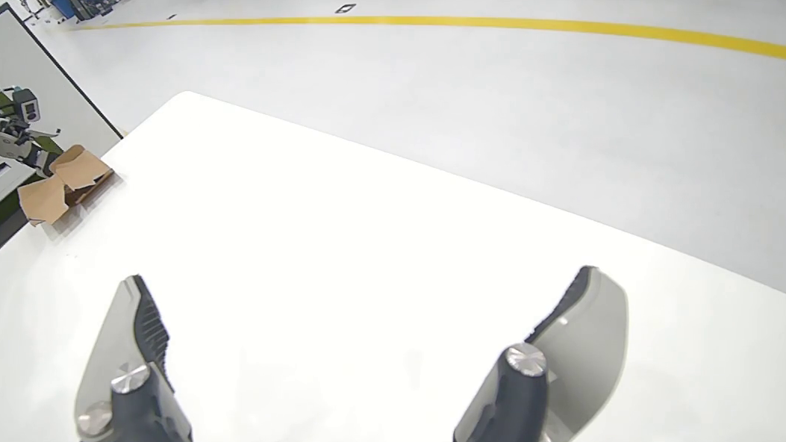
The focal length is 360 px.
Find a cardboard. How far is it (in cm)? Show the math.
Pixel: (77, 170)
Edge pixels: (25, 214), (97, 157)
Apparent span = sqrt((97 - 25)**2 + (214 - 157)**2) = 92 px
Physical span ~ 14.7 cm
Depth = focal length * physical span / apparent span = 360 * 14.7 / 92 = 57.5 cm
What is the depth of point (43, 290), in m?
0.473
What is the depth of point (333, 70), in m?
1.778
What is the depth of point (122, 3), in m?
3.571
